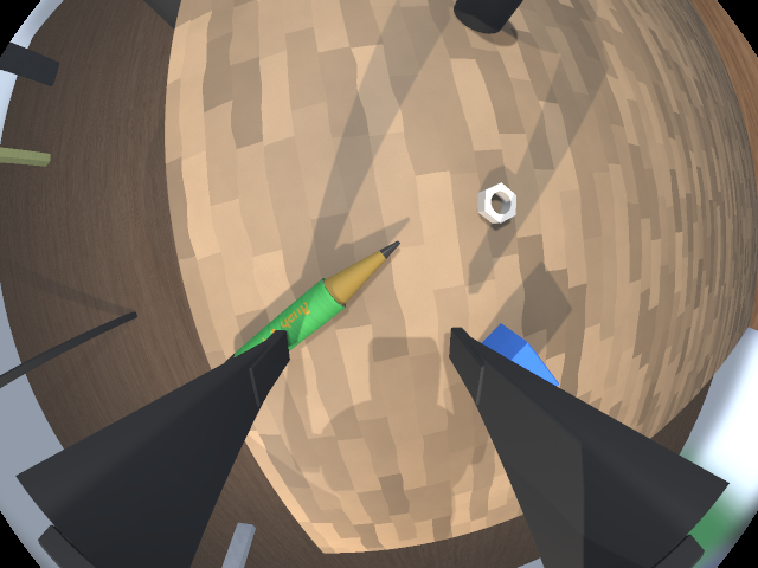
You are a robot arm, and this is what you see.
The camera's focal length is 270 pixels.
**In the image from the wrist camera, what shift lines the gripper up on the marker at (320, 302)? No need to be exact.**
Left 2 cm, up 2 cm

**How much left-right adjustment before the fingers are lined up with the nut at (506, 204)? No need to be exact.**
Right 8 cm

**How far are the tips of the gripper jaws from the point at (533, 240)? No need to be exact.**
11 cm

